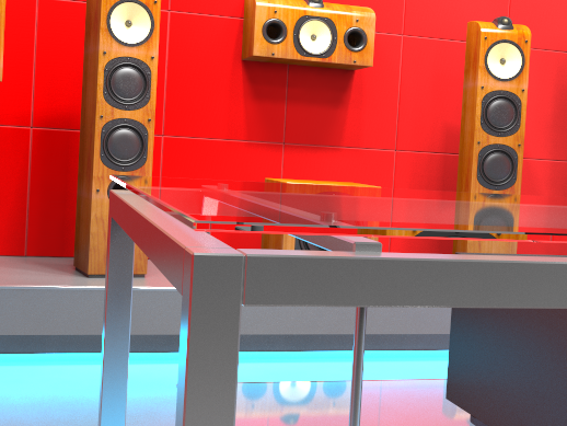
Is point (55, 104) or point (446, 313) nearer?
point (446, 313)

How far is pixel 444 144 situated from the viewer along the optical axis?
4246mm

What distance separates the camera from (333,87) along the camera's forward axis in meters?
4.10

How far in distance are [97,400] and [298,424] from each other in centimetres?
198

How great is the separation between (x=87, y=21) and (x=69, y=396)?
1.39 m

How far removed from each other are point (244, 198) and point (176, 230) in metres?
0.11

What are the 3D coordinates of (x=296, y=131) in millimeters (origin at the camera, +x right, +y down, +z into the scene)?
(54, -341, 4083)

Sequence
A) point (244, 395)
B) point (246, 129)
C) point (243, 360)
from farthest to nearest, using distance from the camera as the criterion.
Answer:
point (246, 129)
point (243, 360)
point (244, 395)

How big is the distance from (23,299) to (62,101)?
1028 mm

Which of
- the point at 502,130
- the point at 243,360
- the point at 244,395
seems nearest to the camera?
the point at 244,395

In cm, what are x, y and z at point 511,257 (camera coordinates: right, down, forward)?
(12, 2, 51)

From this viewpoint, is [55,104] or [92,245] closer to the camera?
[92,245]

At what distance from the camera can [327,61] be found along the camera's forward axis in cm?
385

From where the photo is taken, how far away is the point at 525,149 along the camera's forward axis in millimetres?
4345

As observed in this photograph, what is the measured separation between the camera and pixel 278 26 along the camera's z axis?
3.82 meters

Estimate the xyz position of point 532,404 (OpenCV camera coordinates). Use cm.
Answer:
(20, 15, 76)

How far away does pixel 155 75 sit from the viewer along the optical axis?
11.2ft

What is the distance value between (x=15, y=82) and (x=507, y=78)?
1952 millimetres

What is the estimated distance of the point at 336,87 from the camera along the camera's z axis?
4.11 m

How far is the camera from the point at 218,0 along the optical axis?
13.0ft

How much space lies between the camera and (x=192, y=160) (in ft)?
13.1

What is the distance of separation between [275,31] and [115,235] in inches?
124
